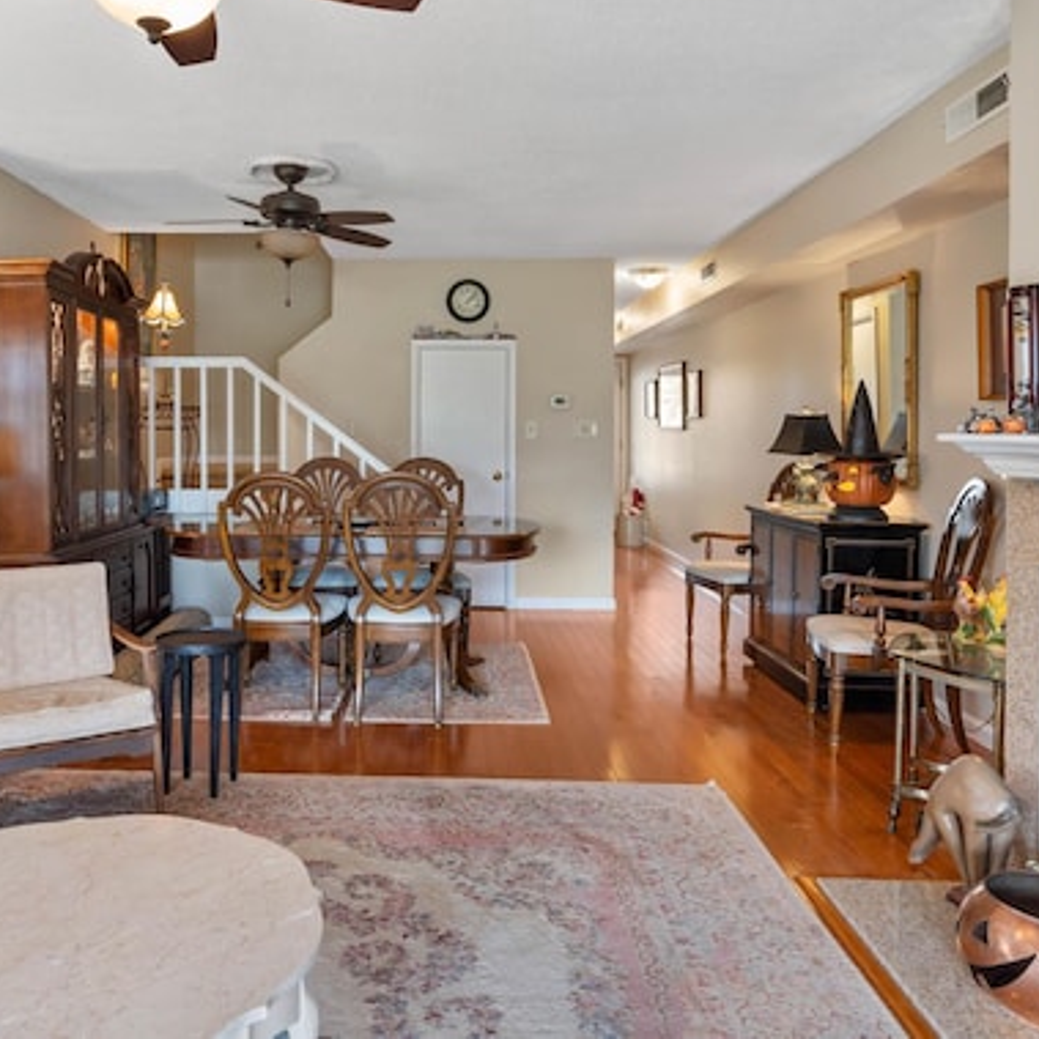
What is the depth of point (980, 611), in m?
2.90
